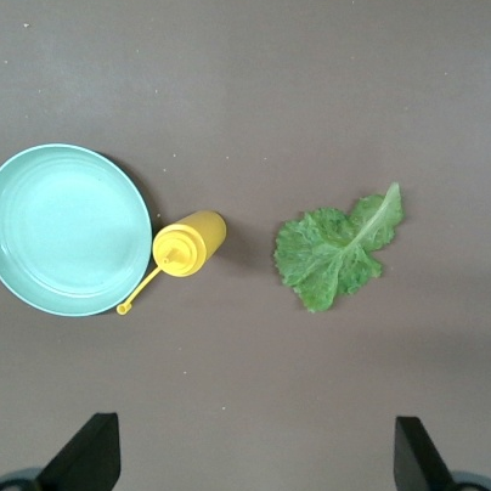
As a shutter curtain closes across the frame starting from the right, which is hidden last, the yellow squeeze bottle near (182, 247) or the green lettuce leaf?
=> the yellow squeeze bottle
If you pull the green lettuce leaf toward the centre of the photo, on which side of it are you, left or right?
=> left
